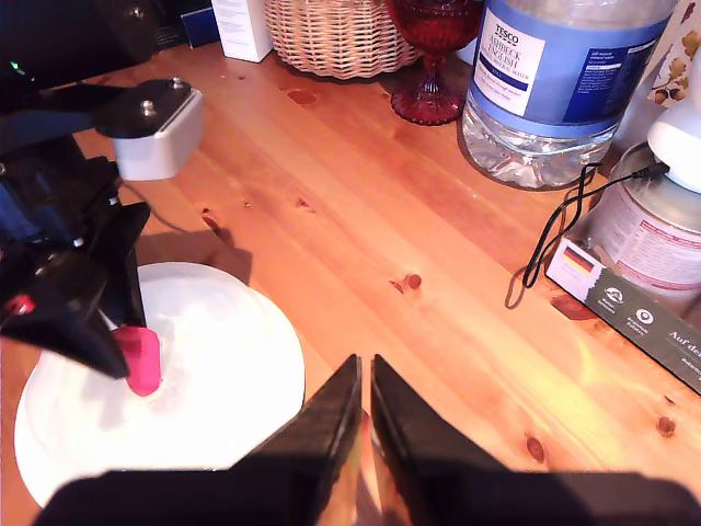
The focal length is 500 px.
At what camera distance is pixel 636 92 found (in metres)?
0.48

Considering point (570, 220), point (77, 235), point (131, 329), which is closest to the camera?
point (77, 235)

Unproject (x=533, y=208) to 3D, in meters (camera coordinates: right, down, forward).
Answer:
(0.181, -0.055, 0.511)

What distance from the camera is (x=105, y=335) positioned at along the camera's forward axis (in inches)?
10.80

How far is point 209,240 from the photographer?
0.48 meters

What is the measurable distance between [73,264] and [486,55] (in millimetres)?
381

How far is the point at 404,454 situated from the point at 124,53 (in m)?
0.20

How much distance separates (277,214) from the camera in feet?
1.65

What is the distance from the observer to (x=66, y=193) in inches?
9.59

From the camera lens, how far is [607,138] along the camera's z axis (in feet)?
1.59

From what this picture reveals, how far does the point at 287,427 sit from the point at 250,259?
38.5 centimetres

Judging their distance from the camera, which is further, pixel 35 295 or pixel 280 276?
pixel 280 276

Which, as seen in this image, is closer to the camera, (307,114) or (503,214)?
(503,214)

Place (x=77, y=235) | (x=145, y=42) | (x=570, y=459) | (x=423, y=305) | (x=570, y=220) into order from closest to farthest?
(x=145, y=42) → (x=77, y=235) → (x=570, y=459) → (x=423, y=305) → (x=570, y=220)

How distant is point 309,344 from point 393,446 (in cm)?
32.3

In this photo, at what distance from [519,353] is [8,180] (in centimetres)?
35.8

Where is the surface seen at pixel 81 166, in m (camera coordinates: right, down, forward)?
(-0.144, -0.051, 0.262)

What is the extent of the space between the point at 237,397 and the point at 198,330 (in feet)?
0.23

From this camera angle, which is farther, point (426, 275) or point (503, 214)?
point (503, 214)

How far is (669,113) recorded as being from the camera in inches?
13.99

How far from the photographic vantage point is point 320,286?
445mm

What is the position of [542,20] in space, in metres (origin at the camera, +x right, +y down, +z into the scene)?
(0.146, -0.190, 0.393)

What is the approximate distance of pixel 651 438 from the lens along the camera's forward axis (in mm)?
362
